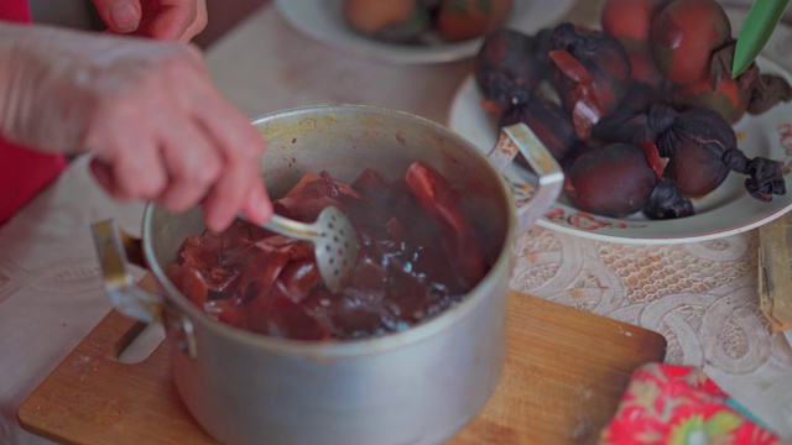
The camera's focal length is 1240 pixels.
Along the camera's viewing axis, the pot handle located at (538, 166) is 28in out.
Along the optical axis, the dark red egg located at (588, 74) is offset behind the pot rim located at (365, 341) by 12in.
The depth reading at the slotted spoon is 28in.
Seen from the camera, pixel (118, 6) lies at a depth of 33in.
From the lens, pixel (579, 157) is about 35in away.
